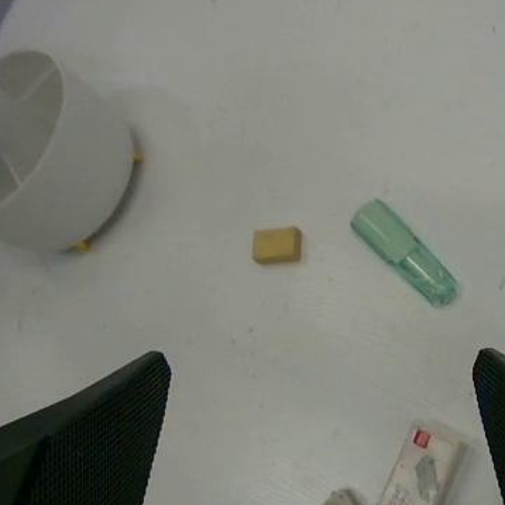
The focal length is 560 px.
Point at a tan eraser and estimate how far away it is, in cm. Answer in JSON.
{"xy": [278, 246], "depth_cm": 38.6}
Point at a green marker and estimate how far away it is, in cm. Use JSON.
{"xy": [404, 253], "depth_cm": 34.7}
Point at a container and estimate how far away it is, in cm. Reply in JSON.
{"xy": [61, 191], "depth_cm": 40.4}
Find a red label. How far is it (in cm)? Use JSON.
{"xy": [422, 437], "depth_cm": 30.6}
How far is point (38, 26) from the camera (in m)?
0.61
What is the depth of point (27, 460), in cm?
7.9
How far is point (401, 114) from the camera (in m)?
0.39
